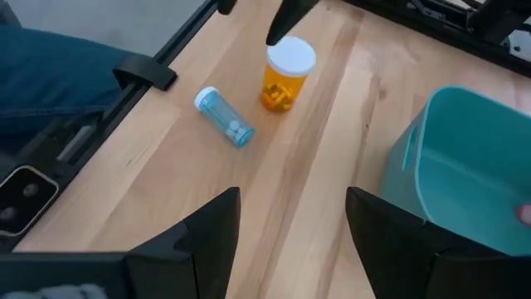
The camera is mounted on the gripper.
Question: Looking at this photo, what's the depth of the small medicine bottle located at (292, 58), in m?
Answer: 0.240 meters

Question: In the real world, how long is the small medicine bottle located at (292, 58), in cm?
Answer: 7.3 centimeters

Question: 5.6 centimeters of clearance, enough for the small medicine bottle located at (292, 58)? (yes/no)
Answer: yes

